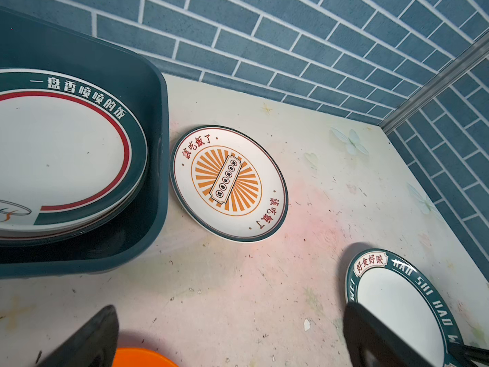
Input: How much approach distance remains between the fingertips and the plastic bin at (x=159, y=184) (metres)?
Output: Around 0.126 m.
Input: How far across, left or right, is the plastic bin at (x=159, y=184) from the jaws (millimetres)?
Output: Left: 62 mm.
